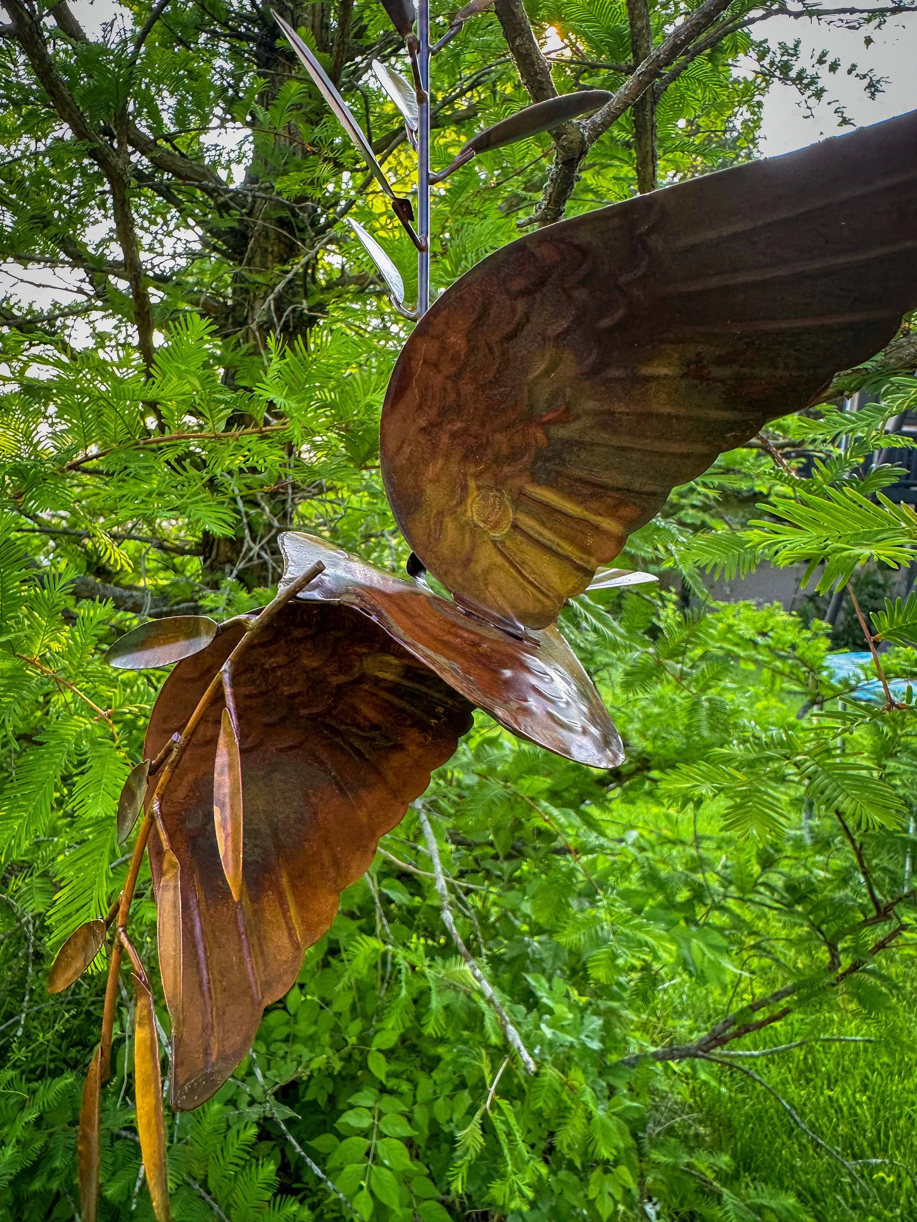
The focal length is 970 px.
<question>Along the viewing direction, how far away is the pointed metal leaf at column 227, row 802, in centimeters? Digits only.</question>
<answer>30.3</answer>
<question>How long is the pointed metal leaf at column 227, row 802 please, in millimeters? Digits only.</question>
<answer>60</answer>
